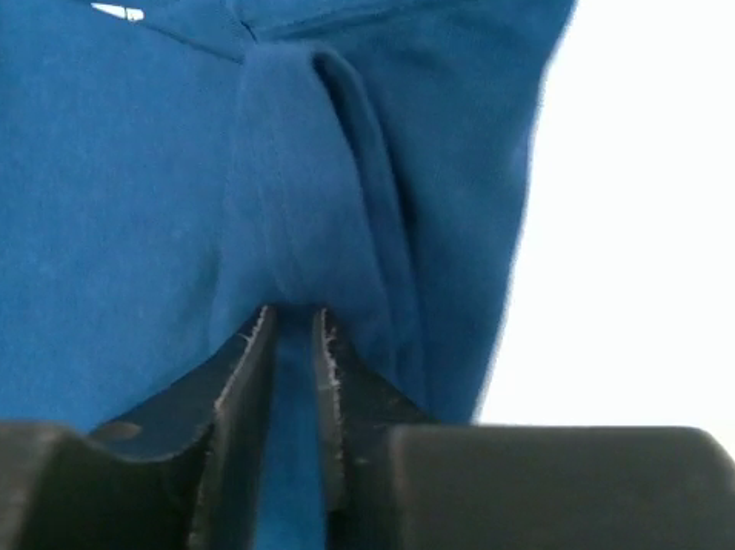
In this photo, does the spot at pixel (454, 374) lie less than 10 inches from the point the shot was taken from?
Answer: Yes
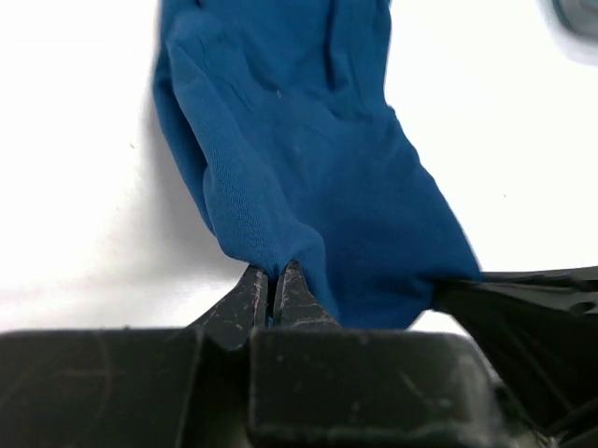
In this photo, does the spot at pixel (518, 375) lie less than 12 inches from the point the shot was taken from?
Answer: Yes
